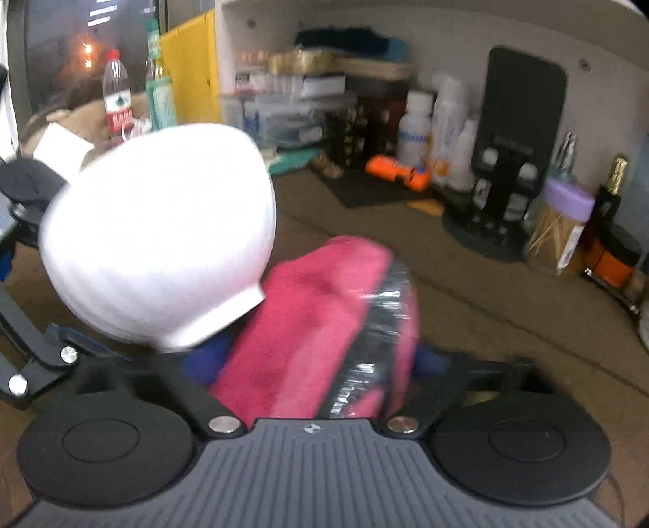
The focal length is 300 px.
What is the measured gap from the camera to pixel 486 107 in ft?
0.629

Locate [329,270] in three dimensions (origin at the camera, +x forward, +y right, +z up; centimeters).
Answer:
(11.5, 0.6, -0.1)

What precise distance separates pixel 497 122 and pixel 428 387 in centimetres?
22.5

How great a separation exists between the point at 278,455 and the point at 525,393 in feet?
0.200

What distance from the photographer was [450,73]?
0.998 feet

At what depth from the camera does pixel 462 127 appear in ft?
0.887

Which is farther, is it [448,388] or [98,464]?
[448,388]

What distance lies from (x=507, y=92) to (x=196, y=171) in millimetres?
232

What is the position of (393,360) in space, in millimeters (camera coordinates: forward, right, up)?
(101, 28, -33)

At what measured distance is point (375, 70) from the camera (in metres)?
0.311

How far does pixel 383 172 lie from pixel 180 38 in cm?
40.8

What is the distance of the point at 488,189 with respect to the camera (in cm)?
22.3

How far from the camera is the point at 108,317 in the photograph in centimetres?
9.7

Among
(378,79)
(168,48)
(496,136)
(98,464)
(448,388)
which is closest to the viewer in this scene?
(98,464)

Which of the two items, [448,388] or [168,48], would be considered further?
[168,48]

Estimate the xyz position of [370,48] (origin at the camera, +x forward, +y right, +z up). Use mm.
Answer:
(320, 76, 288)

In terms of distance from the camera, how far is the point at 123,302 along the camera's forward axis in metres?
0.094

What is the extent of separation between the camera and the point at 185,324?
10.8 centimetres

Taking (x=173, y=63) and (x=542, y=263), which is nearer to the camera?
(x=542, y=263)

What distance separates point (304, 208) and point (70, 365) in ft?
0.762

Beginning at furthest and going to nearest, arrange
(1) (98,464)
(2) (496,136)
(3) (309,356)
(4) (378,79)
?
(4) (378,79) → (2) (496,136) → (3) (309,356) → (1) (98,464)

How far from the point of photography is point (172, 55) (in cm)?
39.2

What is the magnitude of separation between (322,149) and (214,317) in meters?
0.288
